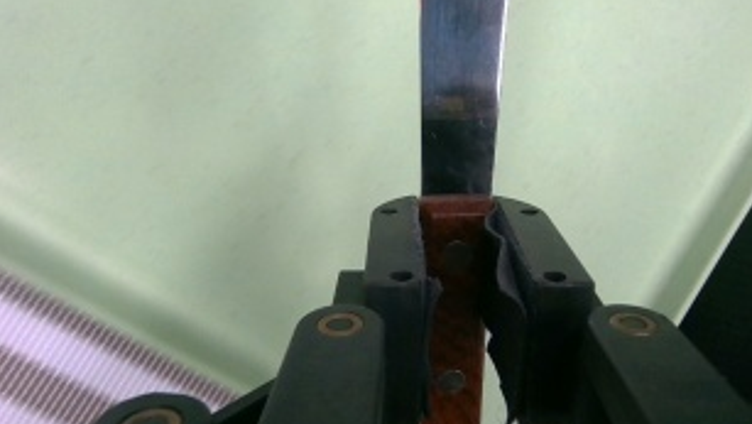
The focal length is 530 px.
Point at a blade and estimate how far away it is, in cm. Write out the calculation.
Pixel: (461, 60)
Opposite edges: (422, 83), (498, 83)
Apparent size = 498 - 422 = 76 px
Physical size: about 1.3 cm
Depth = focal length * physical size / apparent size = 530 * 1.3 / 76 = 9.1 cm
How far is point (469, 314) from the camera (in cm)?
10.3
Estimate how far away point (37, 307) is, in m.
0.138
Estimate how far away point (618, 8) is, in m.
0.172
